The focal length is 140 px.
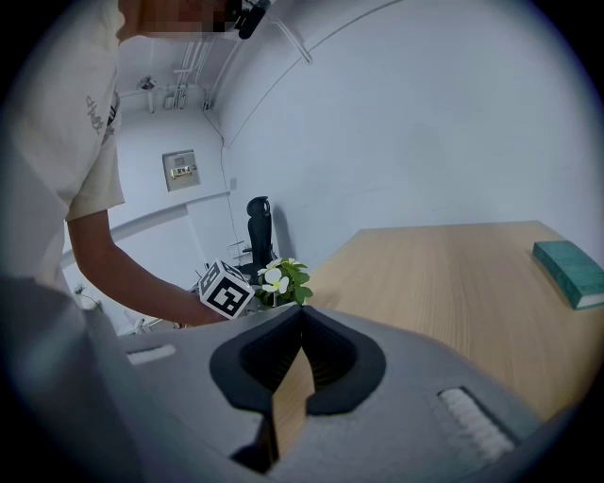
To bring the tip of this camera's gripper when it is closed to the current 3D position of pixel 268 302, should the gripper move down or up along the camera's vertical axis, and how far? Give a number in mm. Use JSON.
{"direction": "down", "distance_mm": 77}

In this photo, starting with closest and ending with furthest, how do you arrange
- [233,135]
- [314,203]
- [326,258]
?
[314,203], [326,258], [233,135]

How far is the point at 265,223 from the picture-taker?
4.092 ft

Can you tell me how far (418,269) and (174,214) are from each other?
2.348m

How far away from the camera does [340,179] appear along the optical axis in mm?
859

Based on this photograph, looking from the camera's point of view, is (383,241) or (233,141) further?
(233,141)

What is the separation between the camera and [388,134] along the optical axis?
56.9 cm

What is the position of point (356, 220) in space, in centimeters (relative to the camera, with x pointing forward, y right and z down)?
(88.5, 35.1, -11.5)

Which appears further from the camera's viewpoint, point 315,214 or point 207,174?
point 207,174

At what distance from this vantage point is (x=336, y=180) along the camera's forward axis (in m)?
0.879

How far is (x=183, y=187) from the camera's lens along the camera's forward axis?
1509 mm

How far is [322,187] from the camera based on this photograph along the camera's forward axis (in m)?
0.970

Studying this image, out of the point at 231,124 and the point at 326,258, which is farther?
the point at 231,124

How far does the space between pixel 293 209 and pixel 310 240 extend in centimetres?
30.1

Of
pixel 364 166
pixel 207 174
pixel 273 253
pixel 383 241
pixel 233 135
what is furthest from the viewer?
pixel 207 174

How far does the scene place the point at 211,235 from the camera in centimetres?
181.0

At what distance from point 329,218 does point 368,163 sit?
45.2cm

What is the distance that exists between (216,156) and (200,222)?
3.239ft

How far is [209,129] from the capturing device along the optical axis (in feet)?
5.305

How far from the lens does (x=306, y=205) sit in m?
1.131

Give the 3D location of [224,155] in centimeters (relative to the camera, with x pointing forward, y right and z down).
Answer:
(176.3, -112.4, -120.6)

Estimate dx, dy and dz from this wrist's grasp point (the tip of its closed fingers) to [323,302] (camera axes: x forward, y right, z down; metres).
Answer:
(0.229, 0.060, 0.106)

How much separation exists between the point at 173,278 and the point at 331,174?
2235 mm

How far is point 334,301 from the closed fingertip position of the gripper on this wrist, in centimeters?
25.8

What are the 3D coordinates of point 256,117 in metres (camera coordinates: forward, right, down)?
(1.133, -0.448, -1.194)

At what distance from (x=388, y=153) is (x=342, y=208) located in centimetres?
43.7

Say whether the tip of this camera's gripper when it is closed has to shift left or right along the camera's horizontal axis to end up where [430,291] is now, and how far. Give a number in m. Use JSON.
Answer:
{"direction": "right", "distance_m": 0.293}
